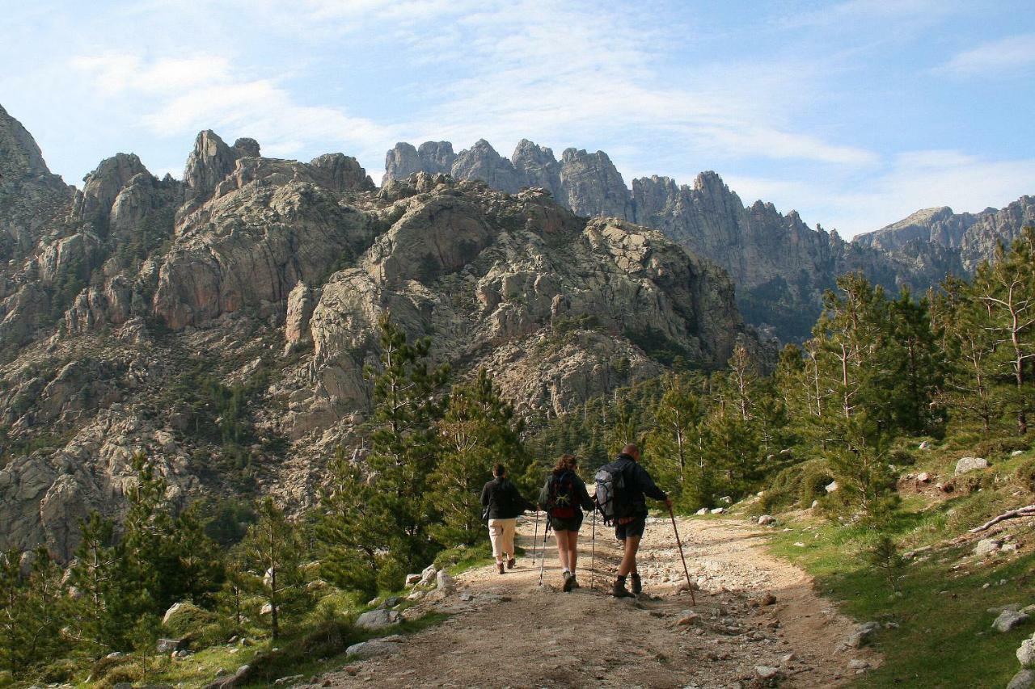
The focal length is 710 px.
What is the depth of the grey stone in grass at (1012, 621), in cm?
736.7
